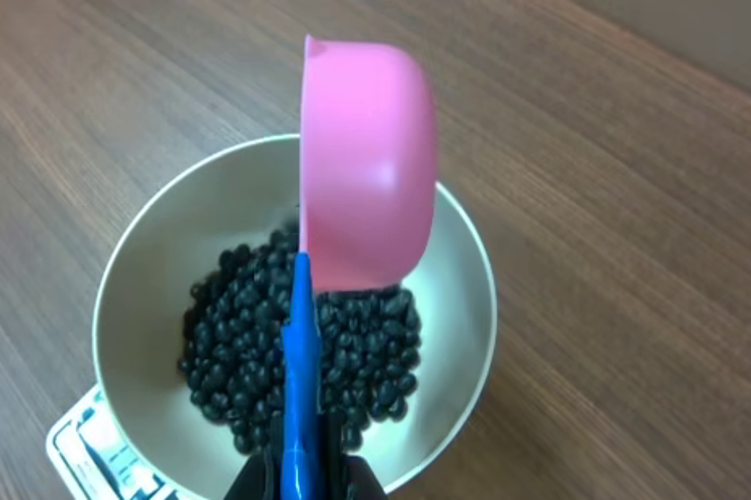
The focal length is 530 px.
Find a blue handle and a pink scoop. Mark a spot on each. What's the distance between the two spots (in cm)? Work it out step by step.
Blue handle: pixel (303, 471), depth: about 7.9 cm
Pink scoop: pixel (368, 102), depth: about 13.4 cm
Difference across the image: about 7.7 cm
Depth difference = 13.4 - 7.9 = 5.5 cm
Distance = sqrt(difference across the image^2 + depth difference^2) = sqrt(7.7^2 + 5.5^2) = 9.5 cm
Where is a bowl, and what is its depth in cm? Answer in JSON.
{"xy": [220, 207], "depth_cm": 26.9}
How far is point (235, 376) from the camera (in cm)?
25.9
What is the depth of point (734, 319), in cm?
28.7
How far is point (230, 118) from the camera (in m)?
0.392
